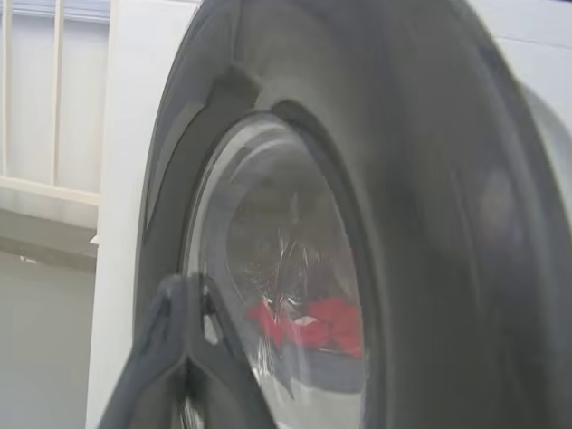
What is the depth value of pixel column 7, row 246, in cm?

131.3 centimeters

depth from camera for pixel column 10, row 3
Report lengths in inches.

48.2 inches

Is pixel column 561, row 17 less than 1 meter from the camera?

yes

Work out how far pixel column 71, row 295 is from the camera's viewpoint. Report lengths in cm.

119.7 centimeters

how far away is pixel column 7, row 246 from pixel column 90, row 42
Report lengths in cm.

70.7 centimeters

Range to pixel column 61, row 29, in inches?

48.8 inches

